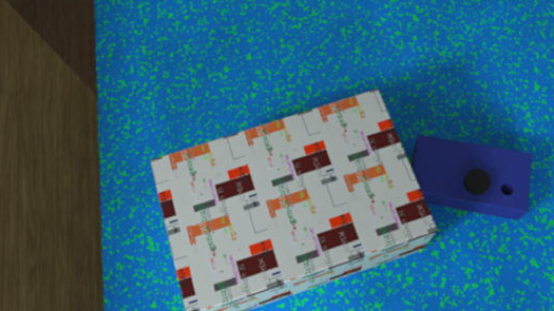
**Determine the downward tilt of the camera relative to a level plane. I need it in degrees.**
68 degrees

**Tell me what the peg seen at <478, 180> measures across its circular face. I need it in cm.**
2cm

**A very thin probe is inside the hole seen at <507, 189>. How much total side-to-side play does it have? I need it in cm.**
1cm

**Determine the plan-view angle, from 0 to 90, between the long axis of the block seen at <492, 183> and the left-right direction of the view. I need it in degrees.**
13 degrees

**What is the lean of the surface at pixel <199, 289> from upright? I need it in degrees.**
90 degrees

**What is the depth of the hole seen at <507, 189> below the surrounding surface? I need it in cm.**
2cm

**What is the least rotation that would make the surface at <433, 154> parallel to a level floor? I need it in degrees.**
0 degrees

